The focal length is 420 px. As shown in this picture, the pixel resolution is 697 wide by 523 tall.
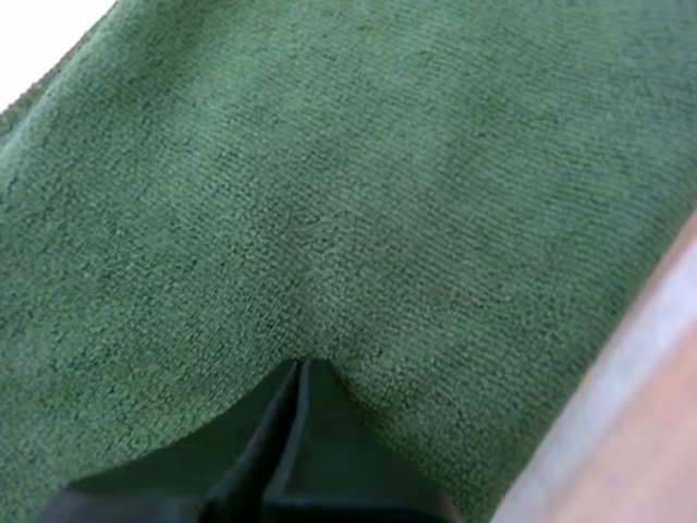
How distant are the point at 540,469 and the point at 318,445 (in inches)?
2.71

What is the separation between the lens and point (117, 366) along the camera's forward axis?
4.73 inches

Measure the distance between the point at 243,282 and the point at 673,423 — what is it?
117mm

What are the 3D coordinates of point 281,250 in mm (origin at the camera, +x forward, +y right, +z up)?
(118, -20, 4)

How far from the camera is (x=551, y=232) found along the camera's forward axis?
10.9cm

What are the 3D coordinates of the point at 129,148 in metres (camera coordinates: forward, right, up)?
(0.129, -0.069, 0.036)

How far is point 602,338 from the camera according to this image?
105mm

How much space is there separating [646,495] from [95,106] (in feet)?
0.617

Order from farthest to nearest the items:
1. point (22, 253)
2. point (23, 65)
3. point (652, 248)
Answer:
1. point (23, 65)
2. point (22, 253)
3. point (652, 248)

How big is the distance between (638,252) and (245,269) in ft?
0.339

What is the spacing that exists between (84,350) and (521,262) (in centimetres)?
12.5

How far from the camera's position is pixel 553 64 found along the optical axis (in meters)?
0.117

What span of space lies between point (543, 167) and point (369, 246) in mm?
51

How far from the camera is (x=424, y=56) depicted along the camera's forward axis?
122 millimetres

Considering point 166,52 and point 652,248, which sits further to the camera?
point 166,52

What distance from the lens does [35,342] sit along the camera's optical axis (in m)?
0.124

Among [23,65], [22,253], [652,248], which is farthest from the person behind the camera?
[23,65]

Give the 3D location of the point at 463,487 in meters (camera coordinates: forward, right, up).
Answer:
(0.102, 0.027, -0.054)

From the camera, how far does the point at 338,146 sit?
0.120m

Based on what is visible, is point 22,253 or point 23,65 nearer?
point 22,253

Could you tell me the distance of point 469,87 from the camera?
11.8cm

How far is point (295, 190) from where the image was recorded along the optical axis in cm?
12.0
